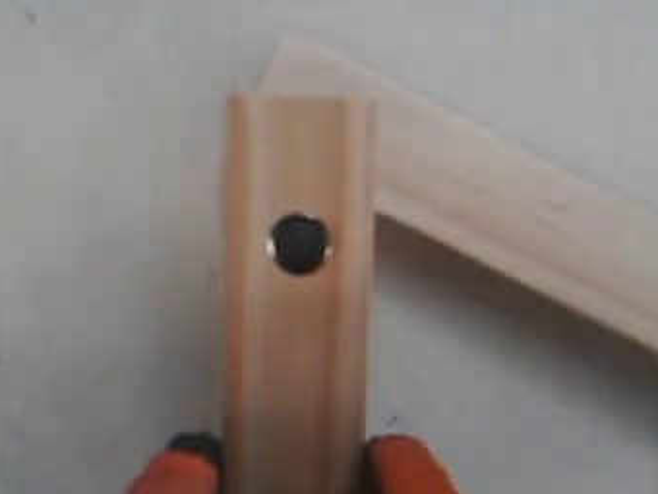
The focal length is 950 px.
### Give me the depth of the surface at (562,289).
14.4cm

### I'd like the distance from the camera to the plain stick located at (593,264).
14.5cm

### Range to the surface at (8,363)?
13.7cm

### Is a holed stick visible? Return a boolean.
true

